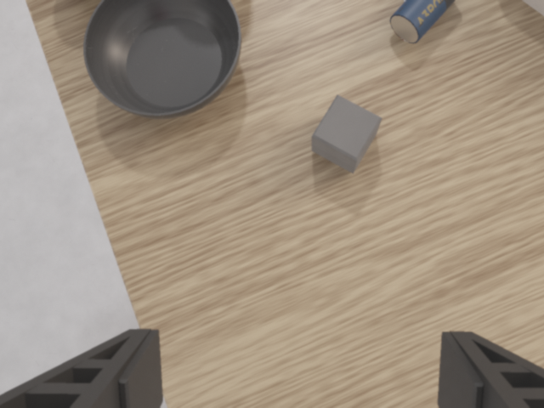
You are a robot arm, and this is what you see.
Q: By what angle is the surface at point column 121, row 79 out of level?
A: approx. 41 degrees
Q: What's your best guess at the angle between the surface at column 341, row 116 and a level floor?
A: approx. 0 degrees
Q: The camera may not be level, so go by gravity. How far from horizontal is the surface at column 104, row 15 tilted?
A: approx. 77 degrees
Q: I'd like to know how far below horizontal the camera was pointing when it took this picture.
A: approx. 77 degrees
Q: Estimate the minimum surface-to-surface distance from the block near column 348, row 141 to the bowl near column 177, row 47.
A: approx. 0.07 m
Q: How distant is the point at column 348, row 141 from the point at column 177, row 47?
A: approx. 0.15 m
